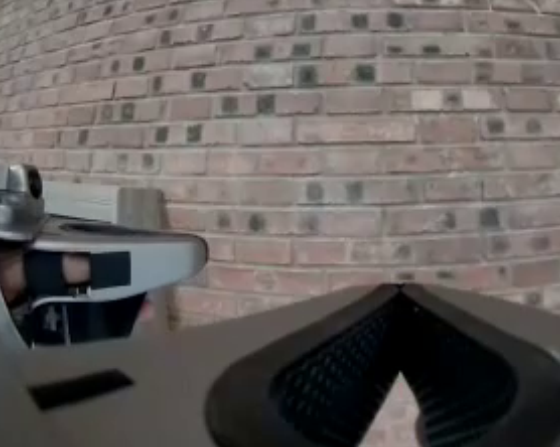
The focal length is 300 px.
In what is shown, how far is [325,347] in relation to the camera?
0.080 meters

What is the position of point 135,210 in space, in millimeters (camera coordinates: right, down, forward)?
(-280, -17, 625)

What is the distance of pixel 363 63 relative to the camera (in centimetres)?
52.3

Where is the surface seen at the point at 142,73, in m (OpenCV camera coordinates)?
(-0.352, -0.332, 0.705)

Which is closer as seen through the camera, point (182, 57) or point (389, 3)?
point (389, 3)

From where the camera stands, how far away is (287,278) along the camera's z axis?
622mm

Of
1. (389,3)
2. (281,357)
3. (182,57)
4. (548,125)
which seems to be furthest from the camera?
(182,57)

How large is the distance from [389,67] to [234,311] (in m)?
0.580

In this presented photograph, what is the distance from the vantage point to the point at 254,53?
0.599 meters

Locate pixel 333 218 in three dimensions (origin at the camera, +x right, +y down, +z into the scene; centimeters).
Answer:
(9.7, -0.8, 57.6)

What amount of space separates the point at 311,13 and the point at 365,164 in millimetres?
345

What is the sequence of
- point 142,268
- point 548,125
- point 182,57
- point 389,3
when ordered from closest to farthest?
1. point 142,268
2. point 548,125
3. point 389,3
4. point 182,57

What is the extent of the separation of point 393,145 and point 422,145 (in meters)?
0.054

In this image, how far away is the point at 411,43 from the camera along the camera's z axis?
48.4 cm

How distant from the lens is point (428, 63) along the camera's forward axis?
1.569 feet

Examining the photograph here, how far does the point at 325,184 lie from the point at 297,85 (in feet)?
0.673

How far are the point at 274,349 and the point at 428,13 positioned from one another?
652 mm

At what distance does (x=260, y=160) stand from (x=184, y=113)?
0.697 feet

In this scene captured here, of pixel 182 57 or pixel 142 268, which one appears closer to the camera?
pixel 142 268

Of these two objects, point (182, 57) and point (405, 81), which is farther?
point (182, 57)

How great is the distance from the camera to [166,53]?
2.222 ft

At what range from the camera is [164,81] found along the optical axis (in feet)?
2.239

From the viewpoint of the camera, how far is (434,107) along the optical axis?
486 mm
